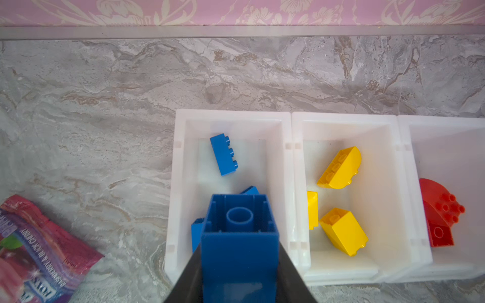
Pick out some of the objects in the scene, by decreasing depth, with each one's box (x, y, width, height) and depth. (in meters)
1. white plastic bin: [164, 110, 135, 173], 0.250 m
2. yellow toy brick: [317, 147, 44, 42], 0.219 m
3. yellow toy brick: [307, 191, 12, 39], 0.211 m
4. yellow toy brick: [319, 208, 49, 48], 0.208 m
5. white plastic bin: [292, 112, 137, 173], 0.200 m

